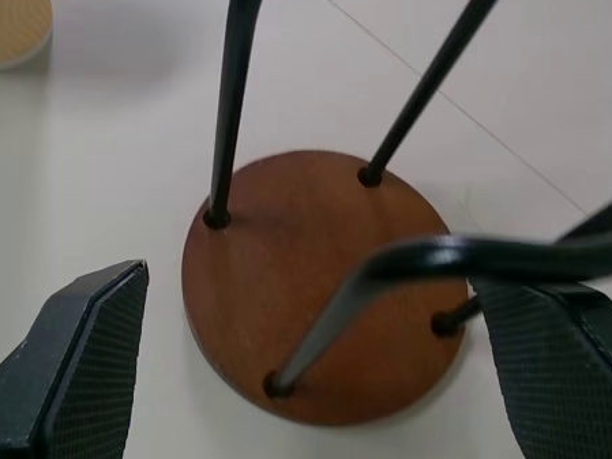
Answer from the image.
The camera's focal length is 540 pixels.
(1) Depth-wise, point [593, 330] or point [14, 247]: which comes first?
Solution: point [593, 330]
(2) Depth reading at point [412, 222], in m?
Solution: 0.223 m
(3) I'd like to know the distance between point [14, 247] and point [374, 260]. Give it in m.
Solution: 0.158 m
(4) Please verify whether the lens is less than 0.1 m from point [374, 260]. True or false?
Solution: true
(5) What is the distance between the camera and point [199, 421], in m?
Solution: 0.177 m
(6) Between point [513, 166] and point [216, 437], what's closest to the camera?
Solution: point [216, 437]
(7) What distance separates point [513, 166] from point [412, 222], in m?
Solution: 0.065 m
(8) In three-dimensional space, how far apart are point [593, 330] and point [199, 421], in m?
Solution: 0.136 m
